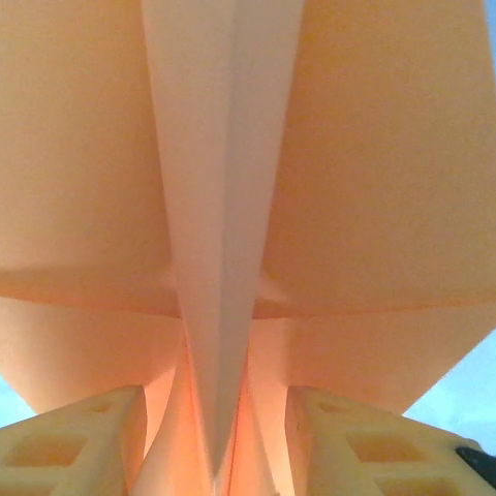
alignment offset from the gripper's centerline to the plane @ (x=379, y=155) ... 0.030 metres to the right and 0.056 metres up.
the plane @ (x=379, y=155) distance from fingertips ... 0.064 metres.
